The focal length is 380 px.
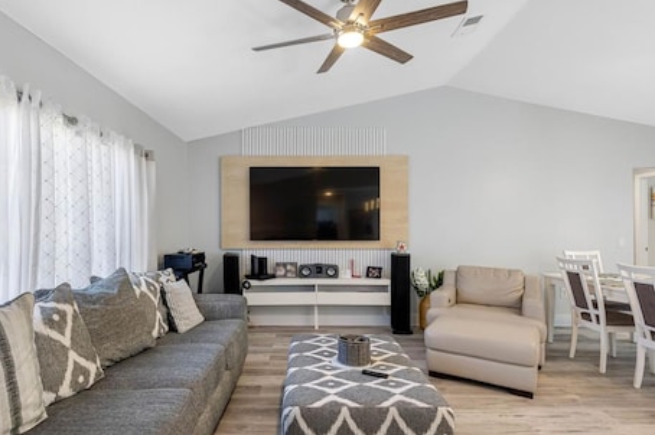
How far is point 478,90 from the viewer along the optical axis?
4.92 m

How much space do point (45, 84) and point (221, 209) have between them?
263 centimetres

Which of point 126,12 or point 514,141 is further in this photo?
point 514,141

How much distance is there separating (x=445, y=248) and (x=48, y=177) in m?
4.22

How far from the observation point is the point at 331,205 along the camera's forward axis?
4659mm

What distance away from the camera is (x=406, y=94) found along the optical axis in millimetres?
4929

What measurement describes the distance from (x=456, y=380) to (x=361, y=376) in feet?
4.52

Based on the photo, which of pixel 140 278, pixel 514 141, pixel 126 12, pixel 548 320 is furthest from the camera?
pixel 514 141

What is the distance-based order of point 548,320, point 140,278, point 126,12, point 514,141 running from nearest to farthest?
1. point 126,12
2. point 140,278
3. point 548,320
4. point 514,141

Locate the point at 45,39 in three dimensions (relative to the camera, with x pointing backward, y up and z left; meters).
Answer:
(-2.15, 1.07, 1.70)

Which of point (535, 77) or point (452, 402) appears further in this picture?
point (535, 77)

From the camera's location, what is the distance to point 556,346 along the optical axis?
4.04 metres

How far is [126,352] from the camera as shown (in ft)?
6.73

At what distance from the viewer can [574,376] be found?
126 inches

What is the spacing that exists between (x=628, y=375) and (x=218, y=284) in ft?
13.7

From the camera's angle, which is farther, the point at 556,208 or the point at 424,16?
the point at 556,208

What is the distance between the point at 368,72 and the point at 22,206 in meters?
3.16

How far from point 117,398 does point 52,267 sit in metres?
1.09

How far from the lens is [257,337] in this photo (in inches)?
161

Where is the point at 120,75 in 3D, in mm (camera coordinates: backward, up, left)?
(-2727, 1061, 1562)

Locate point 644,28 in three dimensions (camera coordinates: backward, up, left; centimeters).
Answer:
(-317, 147, -244)

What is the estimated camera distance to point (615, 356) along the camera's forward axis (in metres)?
3.72

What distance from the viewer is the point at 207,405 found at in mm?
1897
